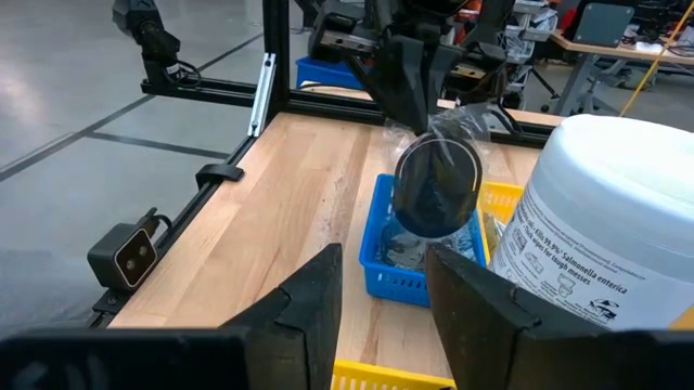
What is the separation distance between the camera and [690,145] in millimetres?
181

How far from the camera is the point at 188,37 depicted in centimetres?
395.2

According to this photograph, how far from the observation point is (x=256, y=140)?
580 mm

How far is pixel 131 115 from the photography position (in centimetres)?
246.3

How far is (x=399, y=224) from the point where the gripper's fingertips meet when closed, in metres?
0.237

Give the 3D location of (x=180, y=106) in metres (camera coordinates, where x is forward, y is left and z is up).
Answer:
(2.615, 1.260, 0.679)

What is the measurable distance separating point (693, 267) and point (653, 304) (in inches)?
0.99

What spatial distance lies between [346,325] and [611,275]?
0.217 metres

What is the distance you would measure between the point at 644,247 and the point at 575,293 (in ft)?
0.132

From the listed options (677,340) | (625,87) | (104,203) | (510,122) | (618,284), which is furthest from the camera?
(625,87)

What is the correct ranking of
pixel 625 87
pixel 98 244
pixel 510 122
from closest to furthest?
pixel 98 244 < pixel 510 122 < pixel 625 87

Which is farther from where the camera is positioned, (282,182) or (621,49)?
(621,49)

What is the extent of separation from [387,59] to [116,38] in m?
4.620

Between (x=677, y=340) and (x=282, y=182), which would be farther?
(x=282, y=182)

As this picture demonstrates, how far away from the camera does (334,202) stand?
1.520ft

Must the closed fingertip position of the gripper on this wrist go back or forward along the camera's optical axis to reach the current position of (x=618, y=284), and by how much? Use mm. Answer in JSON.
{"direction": "forward", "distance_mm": 47}

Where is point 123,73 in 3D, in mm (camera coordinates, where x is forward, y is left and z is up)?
(3053, 1984, 1093)

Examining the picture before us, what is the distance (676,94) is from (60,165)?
17.644ft

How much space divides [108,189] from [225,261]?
180.9 centimetres

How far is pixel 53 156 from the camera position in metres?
1.987

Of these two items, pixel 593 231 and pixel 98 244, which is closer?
pixel 593 231

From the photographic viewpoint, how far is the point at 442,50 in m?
0.298

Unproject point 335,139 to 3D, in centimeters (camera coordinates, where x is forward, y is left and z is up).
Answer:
(60.5, 2.2, 10.0)

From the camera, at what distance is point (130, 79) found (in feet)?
9.716

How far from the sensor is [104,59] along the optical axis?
3295mm

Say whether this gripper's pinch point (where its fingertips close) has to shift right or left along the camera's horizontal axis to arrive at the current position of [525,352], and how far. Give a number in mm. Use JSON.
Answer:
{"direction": "right", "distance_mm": 18}

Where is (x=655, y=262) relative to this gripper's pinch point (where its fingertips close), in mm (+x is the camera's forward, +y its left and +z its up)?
(35, -117, -9)
